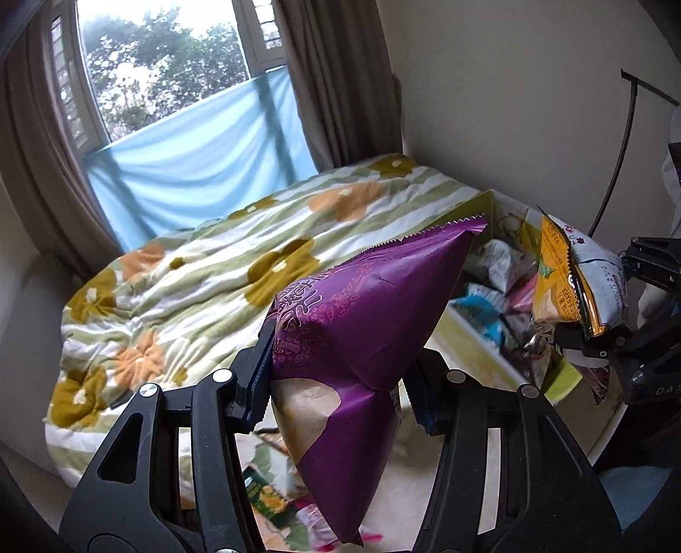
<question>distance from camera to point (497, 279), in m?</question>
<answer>0.367</answer>
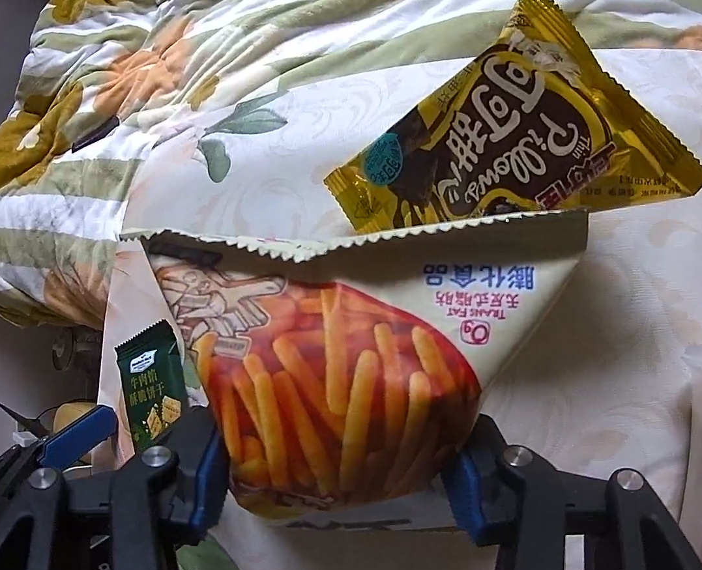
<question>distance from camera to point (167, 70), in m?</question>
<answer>0.598</answer>
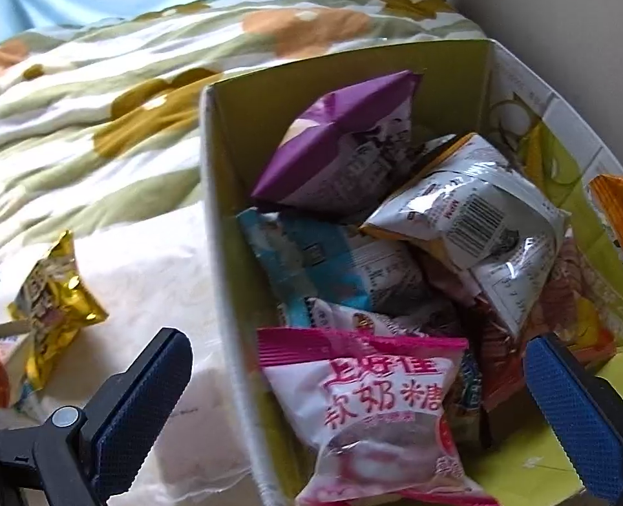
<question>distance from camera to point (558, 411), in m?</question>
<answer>0.082</answer>
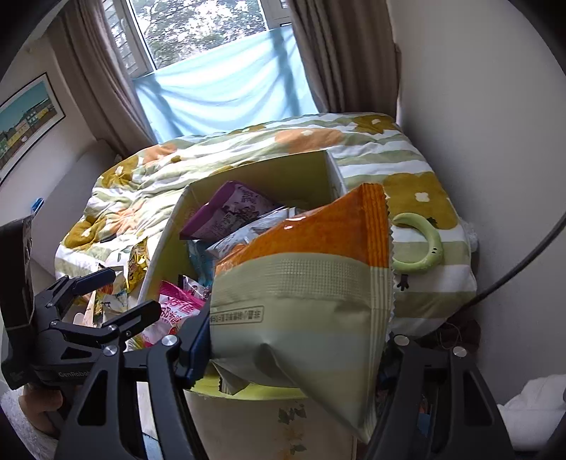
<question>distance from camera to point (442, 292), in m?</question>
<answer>0.427</answer>
